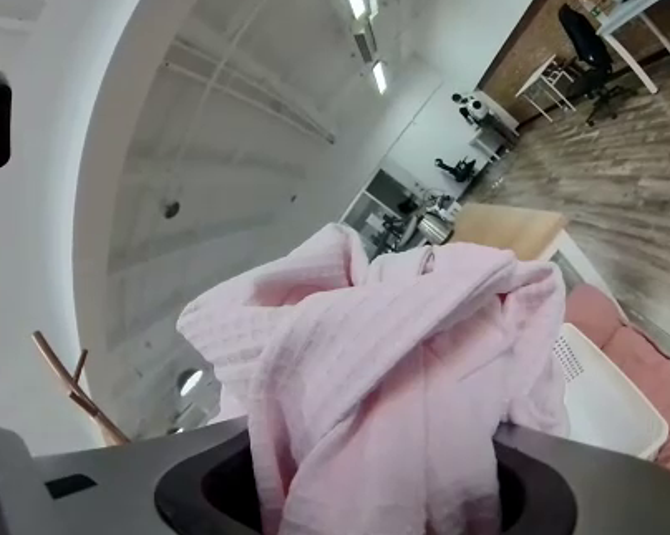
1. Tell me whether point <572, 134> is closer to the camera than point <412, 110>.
yes
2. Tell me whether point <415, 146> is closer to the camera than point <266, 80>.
no
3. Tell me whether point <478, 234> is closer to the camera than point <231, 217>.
yes
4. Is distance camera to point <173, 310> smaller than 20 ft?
yes
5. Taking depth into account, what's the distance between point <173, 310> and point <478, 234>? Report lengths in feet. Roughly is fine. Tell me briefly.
15 ft
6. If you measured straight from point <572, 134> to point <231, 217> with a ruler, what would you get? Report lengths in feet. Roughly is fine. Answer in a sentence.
They're about 16 ft apart.
